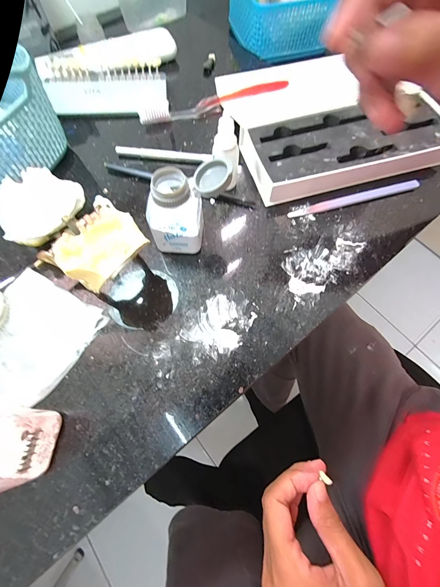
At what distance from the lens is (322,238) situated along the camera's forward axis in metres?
0.254

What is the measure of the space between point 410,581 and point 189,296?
0.329m

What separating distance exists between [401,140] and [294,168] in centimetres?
12.1

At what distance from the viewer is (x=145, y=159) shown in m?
0.294

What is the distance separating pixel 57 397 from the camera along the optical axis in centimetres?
20.0

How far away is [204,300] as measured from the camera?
0.756 ft

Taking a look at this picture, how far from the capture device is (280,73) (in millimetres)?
326

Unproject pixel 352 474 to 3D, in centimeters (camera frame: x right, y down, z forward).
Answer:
(18.2, 24.8, 36.3)

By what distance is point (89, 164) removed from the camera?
0.293 metres

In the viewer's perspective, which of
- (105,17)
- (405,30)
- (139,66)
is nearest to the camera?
(405,30)

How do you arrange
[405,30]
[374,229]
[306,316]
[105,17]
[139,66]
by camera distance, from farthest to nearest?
[105,17] > [139,66] > [374,229] > [306,316] > [405,30]

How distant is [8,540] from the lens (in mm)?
166

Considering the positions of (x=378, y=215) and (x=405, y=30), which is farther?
(x=378, y=215)

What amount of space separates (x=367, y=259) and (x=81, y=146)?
0.329 metres

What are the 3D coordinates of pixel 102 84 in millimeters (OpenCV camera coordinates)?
(-142, -252, 320)

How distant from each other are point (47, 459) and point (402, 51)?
0.316 meters

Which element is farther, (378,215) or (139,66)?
(139,66)

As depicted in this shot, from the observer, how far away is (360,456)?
36.9 cm

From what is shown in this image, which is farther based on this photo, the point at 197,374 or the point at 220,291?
the point at 220,291

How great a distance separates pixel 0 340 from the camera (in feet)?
0.706

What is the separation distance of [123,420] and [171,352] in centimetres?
5.9

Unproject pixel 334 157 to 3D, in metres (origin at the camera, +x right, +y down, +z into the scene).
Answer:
(0.113, -0.135, 0.263)

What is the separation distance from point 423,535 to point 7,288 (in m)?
0.454
